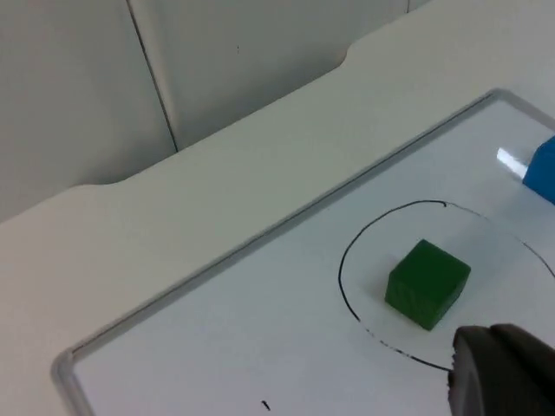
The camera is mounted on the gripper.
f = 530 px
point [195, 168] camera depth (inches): 24.4
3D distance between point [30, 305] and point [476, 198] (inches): 18.2
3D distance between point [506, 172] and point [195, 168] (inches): 13.6
